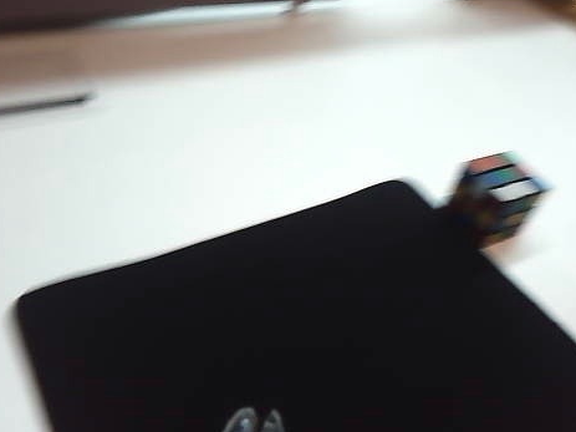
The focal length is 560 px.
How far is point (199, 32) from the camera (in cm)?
70.3
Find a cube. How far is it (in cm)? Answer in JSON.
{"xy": [499, 196], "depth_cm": 48.2}
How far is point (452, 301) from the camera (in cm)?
45.4
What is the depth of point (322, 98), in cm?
64.8
